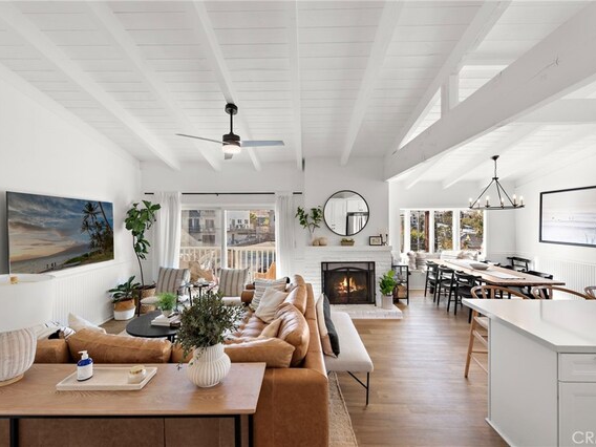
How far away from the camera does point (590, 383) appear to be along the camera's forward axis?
1.61 meters

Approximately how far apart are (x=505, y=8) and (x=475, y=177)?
5334mm

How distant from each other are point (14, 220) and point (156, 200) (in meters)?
2.60

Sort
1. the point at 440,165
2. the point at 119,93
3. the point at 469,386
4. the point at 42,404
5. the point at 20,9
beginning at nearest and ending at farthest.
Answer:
the point at 42,404 → the point at 20,9 → the point at 469,386 → the point at 119,93 → the point at 440,165

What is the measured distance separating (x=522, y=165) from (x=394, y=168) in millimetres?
2869

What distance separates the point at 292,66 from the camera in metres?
2.68

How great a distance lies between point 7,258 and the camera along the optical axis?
307 centimetres

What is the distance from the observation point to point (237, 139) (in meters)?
3.14

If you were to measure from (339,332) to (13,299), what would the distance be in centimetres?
246

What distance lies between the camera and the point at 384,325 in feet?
14.8

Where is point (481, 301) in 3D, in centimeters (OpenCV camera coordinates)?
(145, 62, 239)

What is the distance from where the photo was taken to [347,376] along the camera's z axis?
9.91 feet

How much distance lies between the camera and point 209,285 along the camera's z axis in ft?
14.7

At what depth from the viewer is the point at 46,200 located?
11.6 ft

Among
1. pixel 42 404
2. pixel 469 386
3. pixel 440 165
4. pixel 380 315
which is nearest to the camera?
pixel 42 404

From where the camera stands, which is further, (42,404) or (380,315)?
(380,315)

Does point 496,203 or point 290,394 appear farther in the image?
point 496,203

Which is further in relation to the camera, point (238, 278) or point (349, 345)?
point (238, 278)

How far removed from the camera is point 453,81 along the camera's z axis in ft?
9.19

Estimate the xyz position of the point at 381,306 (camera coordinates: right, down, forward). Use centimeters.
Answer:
(144, 144, 524)

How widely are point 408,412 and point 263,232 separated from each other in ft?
13.2

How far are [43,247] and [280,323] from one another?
3.04 meters

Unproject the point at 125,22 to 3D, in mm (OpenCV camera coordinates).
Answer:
(-1352, -1574, 2380)
